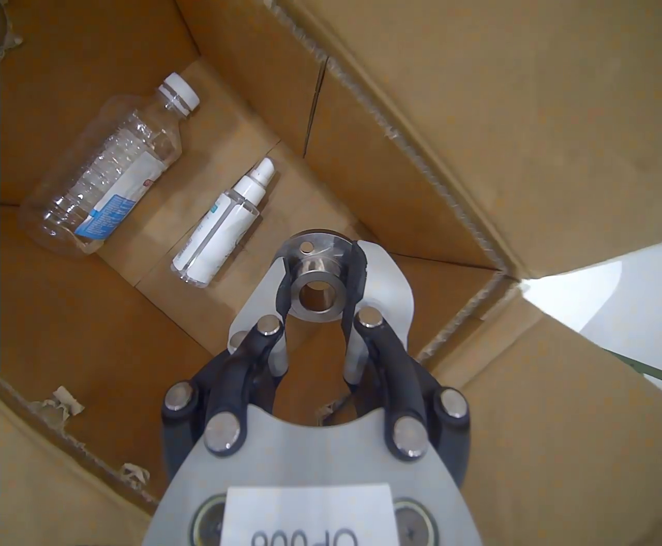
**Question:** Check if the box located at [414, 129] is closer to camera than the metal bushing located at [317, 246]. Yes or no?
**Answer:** yes

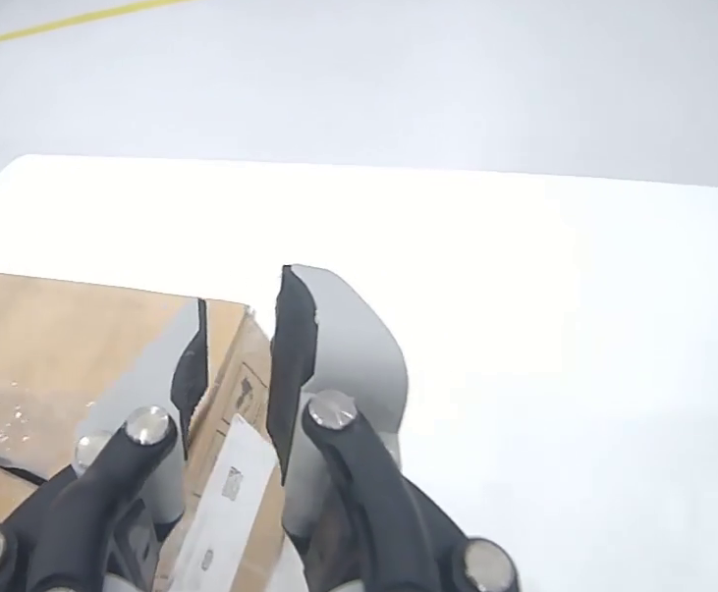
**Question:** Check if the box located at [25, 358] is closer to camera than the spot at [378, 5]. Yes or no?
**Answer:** yes

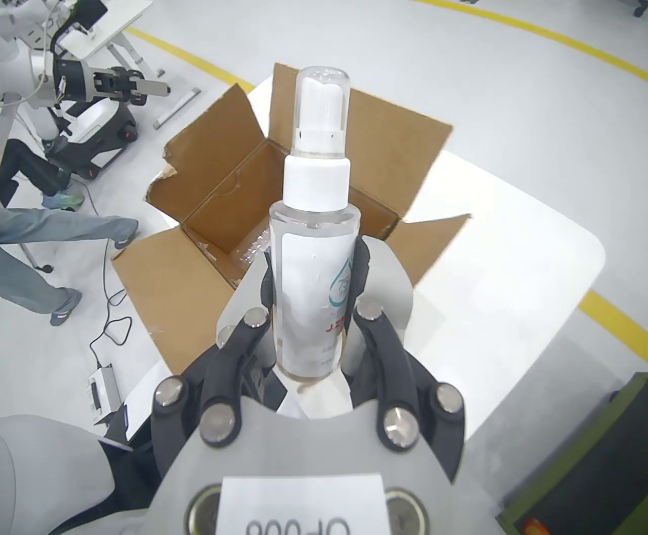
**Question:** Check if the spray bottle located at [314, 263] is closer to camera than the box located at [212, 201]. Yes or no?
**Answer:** yes

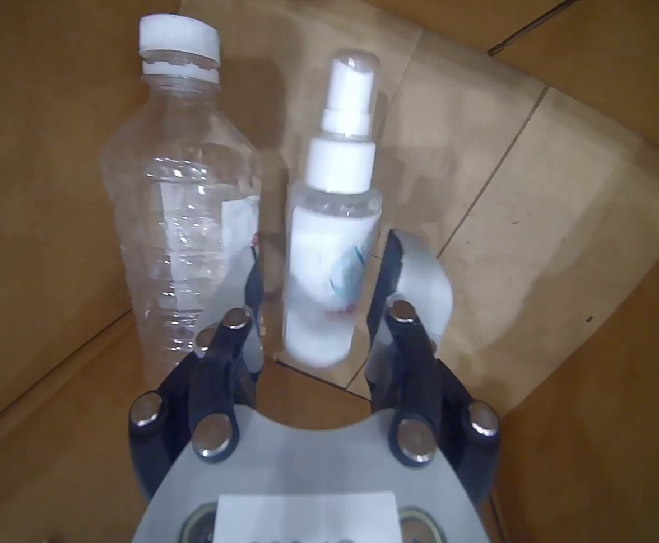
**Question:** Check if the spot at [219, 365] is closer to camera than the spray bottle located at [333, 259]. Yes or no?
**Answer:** yes

